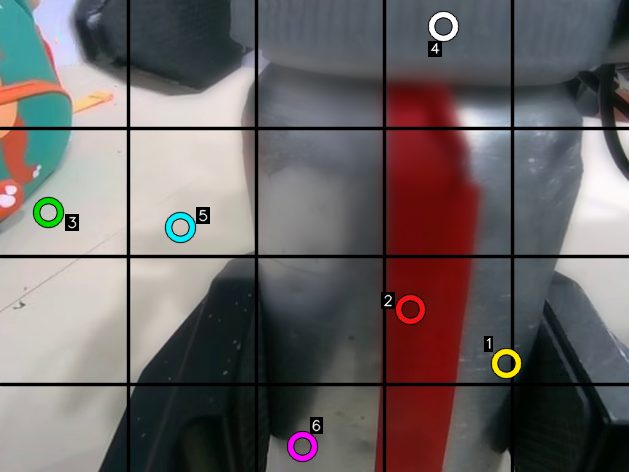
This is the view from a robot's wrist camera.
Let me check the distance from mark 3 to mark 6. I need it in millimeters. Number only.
392

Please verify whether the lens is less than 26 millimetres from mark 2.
nope

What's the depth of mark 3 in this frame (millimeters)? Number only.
407

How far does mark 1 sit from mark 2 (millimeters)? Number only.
17

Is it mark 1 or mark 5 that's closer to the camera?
mark 1

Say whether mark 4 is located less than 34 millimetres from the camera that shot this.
nope

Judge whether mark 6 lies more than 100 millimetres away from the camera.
nope

